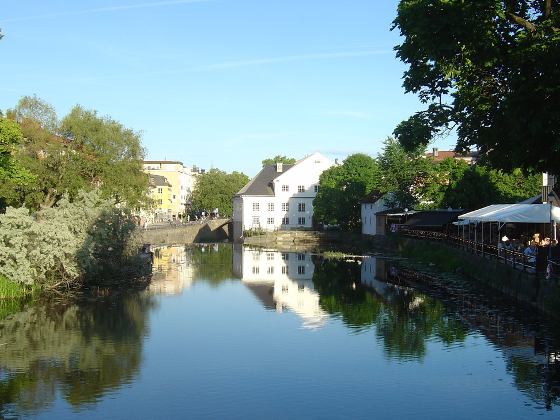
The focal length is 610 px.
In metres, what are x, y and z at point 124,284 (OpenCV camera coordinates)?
(-7.00, 3.34, 27.51)

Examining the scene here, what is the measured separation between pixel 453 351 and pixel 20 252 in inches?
599

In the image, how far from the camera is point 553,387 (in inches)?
447

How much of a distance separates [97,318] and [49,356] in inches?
190

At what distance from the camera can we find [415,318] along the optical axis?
63.6ft

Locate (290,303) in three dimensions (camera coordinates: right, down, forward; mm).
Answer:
(411, 3591, 23524)

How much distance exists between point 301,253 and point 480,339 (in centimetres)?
3818

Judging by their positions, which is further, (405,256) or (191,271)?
(405,256)

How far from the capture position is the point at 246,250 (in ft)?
189

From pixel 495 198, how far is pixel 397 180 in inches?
357

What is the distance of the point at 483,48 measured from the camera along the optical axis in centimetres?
1471

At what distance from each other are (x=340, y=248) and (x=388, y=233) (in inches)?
262

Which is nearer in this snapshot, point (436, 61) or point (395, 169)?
point (436, 61)

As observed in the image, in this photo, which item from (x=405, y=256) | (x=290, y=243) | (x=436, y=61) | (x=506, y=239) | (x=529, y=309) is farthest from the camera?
(x=290, y=243)

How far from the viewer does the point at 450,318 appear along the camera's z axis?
62.3 feet

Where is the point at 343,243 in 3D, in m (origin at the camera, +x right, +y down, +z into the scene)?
(6.68, 3.57, 64.20)

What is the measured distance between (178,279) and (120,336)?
14608 mm

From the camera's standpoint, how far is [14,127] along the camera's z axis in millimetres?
24233

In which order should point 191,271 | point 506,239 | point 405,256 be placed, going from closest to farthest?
point 506,239
point 191,271
point 405,256

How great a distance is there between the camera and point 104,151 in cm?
4060

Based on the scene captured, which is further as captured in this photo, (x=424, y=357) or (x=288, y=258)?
(x=288, y=258)

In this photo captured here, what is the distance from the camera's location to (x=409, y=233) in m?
47.5

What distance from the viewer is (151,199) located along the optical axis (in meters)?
44.0
